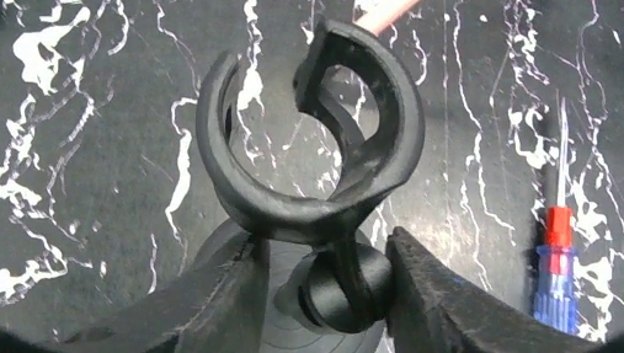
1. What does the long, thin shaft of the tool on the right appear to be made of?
The shaft appears to be made of metal.
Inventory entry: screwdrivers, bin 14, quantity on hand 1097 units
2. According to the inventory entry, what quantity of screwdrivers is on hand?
1097 units
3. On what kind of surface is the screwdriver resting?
A dark surface with white veining
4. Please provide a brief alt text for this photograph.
Black curved holder on a marble-patterned surface
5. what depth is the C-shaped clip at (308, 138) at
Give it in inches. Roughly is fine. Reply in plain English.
Somewhere near 13in.
